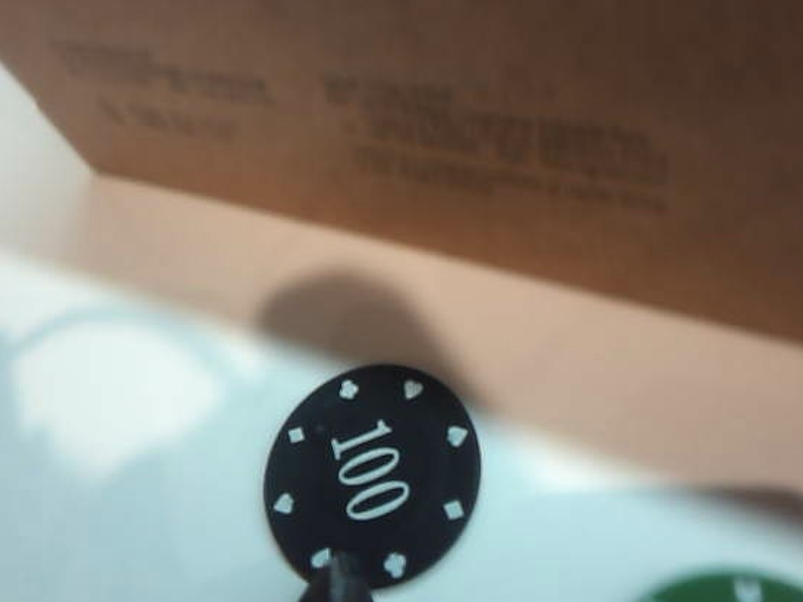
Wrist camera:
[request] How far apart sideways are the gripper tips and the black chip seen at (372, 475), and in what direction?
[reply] Right by 4 mm
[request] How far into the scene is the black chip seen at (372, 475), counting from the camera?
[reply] 112 mm
